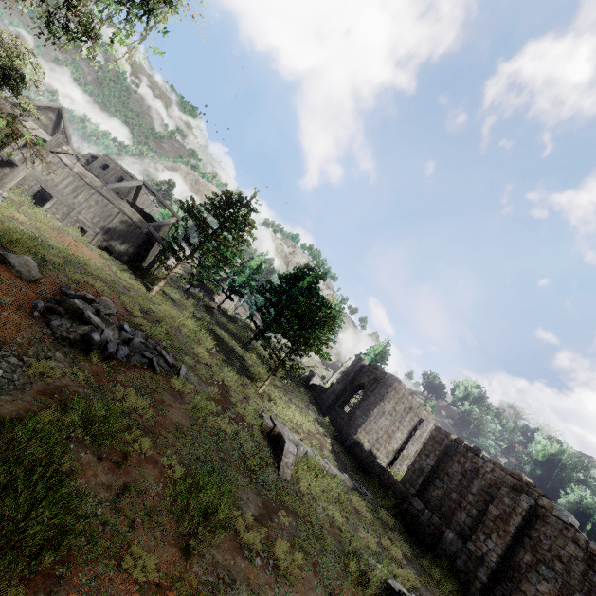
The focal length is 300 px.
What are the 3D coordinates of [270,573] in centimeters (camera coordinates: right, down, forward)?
(-70, 700, 772)

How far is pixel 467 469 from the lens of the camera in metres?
17.1

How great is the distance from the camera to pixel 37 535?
15.5 feet

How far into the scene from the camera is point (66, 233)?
65.4 ft

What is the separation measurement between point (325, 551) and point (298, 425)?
9.51 meters

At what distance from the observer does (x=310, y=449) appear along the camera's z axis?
1631 cm

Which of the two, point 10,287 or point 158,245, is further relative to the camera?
point 158,245

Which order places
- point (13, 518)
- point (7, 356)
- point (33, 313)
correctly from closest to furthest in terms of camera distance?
point (13, 518) < point (7, 356) < point (33, 313)

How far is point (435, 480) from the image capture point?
59.0ft

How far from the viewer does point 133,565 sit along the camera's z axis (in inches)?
228

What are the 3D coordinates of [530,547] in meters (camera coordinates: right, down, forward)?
(10.08, 10.83, 13.19)

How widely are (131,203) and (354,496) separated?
33418 millimetres

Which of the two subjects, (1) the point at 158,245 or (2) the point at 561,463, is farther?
(2) the point at 561,463

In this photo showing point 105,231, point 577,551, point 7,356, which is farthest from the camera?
point 105,231

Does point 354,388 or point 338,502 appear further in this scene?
point 354,388

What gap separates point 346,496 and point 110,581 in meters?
11.8

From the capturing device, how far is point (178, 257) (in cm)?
2330

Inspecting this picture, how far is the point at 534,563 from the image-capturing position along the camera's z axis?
41.9 feet

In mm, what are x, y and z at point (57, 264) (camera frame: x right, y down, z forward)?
(-10430, -1426, 13152)

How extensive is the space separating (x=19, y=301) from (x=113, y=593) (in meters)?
8.68

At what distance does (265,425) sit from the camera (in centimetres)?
1495

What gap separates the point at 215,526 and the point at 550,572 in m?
14.0

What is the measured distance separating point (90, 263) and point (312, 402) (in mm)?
20152
